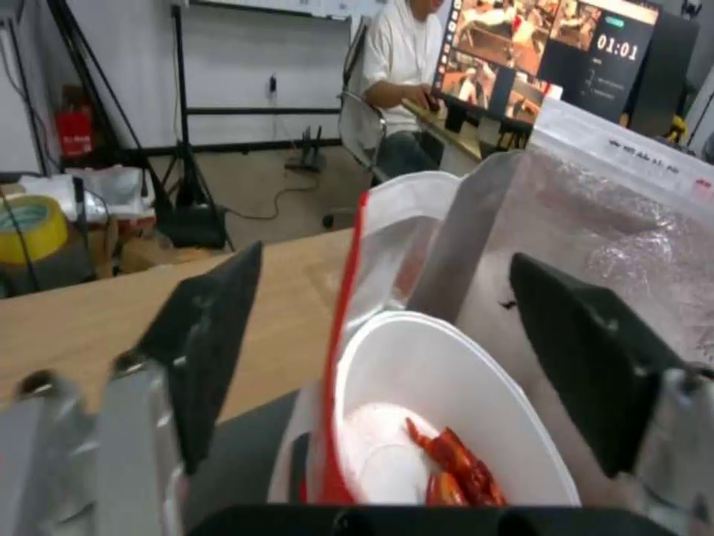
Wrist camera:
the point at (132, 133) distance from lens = 2.4 m
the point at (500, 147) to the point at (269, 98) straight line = 2.1 m
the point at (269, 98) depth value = 2.9 m
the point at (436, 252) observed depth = 0.3 m
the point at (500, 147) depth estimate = 1.3 m
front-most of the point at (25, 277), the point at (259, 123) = The point at (25, 277)
